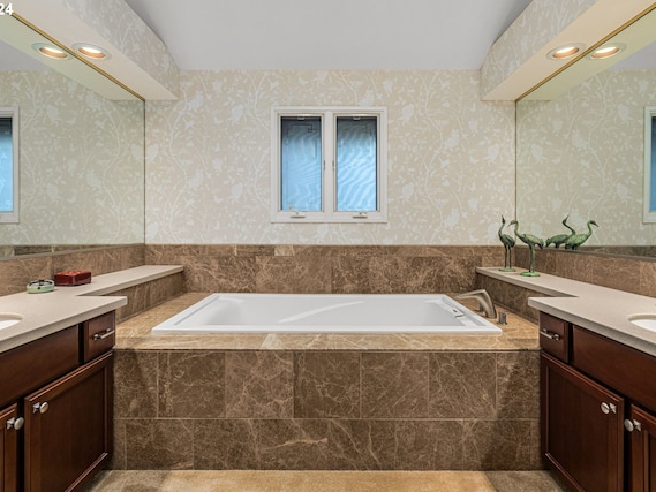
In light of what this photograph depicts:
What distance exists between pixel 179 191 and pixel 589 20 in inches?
109

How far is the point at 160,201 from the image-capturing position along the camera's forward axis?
296cm

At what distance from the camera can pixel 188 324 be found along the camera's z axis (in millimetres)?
2002

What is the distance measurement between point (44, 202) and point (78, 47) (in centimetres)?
87

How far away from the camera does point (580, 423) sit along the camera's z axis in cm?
141

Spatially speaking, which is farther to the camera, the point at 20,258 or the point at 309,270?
the point at 309,270

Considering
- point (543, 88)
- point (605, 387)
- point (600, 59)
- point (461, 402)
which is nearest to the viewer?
point (605, 387)

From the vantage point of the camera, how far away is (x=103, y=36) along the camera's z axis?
6.46 feet

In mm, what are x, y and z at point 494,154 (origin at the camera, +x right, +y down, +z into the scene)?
(1303, -714, 2924)

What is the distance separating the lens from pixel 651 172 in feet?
5.67

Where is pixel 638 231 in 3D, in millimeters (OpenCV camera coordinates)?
(1532, -74, 1837)

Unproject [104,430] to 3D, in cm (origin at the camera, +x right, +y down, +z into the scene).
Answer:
(-98, 81, 164)

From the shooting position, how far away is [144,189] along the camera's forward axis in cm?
295

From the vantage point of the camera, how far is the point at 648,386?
1.10m

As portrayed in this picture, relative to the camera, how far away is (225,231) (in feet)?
9.73

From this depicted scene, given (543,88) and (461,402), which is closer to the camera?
(461,402)

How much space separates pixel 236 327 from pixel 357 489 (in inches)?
36.0

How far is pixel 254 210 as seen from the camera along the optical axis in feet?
9.69

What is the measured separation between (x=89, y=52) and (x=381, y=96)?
1.93 m

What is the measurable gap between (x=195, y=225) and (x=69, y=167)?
3.01ft

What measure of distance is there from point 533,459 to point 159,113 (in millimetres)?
3281

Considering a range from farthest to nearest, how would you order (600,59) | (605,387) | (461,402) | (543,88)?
1. (543,88)
2. (600,59)
3. (461,402)
4. (605,387)
